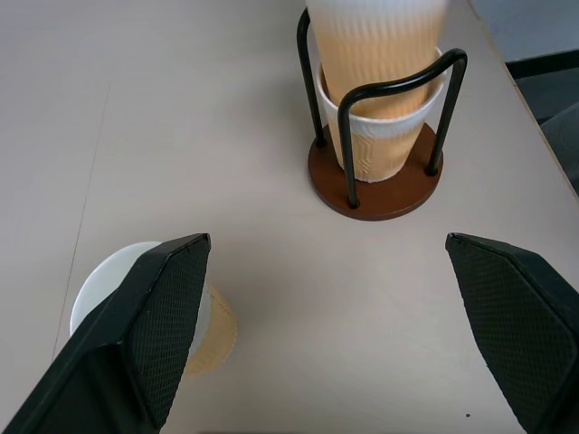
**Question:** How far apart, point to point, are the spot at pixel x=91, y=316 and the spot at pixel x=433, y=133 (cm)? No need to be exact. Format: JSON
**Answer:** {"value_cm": 28}

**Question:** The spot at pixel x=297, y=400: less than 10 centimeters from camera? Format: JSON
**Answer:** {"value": false}

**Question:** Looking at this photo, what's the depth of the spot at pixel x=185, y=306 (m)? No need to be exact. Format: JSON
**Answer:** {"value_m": 0.08}

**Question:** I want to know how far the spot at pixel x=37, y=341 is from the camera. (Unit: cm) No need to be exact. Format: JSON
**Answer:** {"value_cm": 29}

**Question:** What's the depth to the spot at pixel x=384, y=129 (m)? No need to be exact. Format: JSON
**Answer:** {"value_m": 0.20}

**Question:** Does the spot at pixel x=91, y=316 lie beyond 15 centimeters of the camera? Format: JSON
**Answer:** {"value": false}

